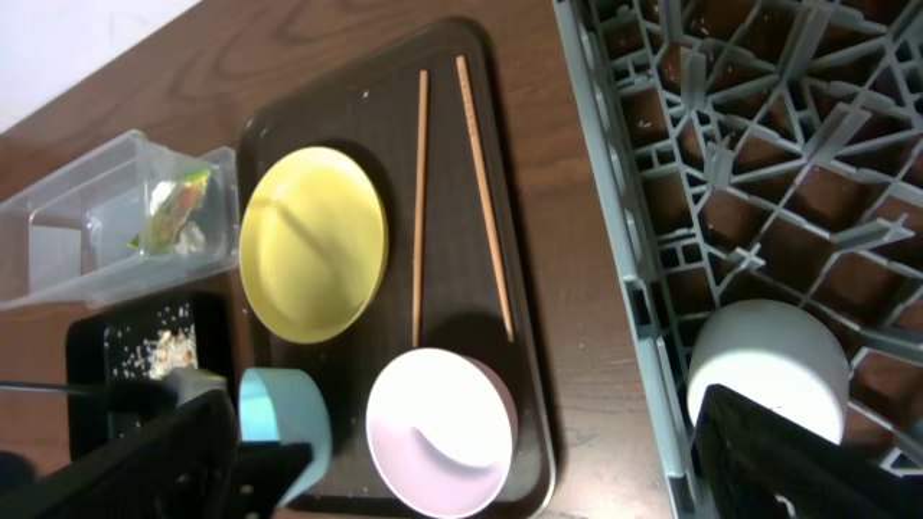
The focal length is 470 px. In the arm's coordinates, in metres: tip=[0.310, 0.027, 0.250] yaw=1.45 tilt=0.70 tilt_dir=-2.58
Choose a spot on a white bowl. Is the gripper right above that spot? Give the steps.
White bowl: at (440, 413)
Where the gripper would land: (632, 340)
Error right in the picture ≈ -0.149 m
Error up in the picture ≈ -0.065 m
Picture right, in the arm's axes = (cos(yaw), sin(yaw)) = (cos(1.45), sin(1.45)) = (0.121, 0.993)
Picture up, in the arm's axes = (-sin(yaw), cos(yaw)) = (-0.993, 0.121)
Move = error right * picture right + error up * picture up = -0.149 * (0.121, 0.993) + (-0.065) * (-0.993, 0.121) = (0.047, -0.156) m
New position = tip + move = (0.310, 0.027) + (0.047, -0.156) = (0.357, -0.129) m
Length of the move = sqrt(0.047^2 + (-0.156)^2) = 0.163 m
Lined up (within 0.02 m)? 0.163 >= 0.02, so no
